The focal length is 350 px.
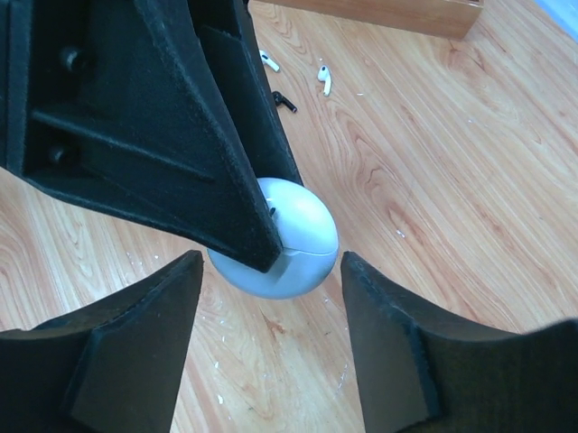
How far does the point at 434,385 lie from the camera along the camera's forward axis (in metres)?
0.06

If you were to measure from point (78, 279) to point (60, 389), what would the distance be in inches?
11.44

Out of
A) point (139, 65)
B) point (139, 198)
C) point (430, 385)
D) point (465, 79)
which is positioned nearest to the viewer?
point (430, 385)

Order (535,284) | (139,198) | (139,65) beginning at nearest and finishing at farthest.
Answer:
1. (139,65)
2. (139,198)
3. (535,284)

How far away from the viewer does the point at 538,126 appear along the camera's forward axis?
0.39m

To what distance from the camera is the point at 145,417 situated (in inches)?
3.60

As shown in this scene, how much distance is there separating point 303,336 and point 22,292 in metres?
0.25

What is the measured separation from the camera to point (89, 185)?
10.8 centimetres

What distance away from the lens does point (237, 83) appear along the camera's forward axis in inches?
4.60

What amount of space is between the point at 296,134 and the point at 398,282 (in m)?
0.18

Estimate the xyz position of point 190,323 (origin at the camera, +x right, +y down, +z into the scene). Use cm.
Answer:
(-3.7, 4.2, 13.5)

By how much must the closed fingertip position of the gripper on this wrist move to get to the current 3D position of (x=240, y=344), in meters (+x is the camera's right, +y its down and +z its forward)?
(-0.032, 0.091, 0.148)

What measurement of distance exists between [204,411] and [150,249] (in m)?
0.14

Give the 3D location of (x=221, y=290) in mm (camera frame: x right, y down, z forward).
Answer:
(-57, 67, 312)

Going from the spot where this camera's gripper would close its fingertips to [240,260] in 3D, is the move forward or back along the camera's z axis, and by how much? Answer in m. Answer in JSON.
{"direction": "back", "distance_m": 0.032}

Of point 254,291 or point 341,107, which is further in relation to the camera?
point 341,107

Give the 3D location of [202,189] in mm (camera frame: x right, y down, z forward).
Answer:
(-25, -7, 106)

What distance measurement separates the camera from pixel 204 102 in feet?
0.29

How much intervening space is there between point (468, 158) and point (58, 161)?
14.93 inches

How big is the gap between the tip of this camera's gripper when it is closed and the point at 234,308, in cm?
17.4

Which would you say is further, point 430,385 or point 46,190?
point 46,190

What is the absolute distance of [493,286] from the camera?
0.33 metres

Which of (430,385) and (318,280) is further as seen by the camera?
(318,280)

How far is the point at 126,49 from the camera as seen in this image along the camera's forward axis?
88mm

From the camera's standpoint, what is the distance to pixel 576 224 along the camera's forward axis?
0.35 metres

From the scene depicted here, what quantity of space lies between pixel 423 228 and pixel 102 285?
0.30 metres

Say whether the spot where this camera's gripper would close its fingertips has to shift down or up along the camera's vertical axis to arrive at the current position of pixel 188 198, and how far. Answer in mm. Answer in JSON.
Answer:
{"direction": "up", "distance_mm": 25}
